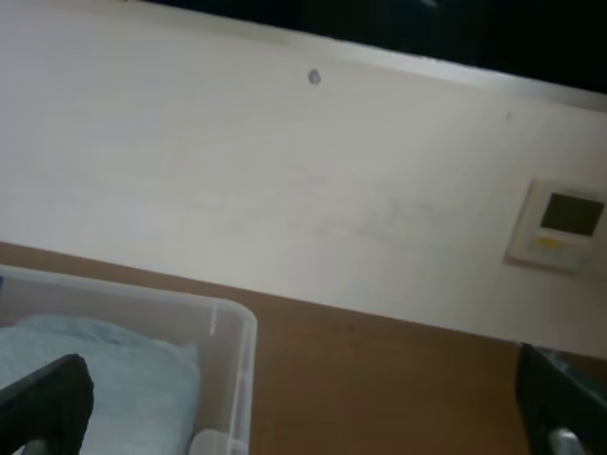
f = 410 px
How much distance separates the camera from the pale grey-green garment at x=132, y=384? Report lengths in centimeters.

The pale grey-green garment at x=132, y=384 sits about 24.3 cm away.

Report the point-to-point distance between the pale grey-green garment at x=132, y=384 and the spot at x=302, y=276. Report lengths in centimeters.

My estimate is 43.2 cm.

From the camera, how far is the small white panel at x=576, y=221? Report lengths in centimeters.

61.3 cm or so.

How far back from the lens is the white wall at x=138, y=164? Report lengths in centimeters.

The camera is 61.1 cm from the white wall at x=138, y=164.

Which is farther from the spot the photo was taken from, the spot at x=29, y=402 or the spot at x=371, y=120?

The more distant is the spot at x=371, y=120.

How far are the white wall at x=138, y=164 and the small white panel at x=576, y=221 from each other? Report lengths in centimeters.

Approximately 65.4 cm.

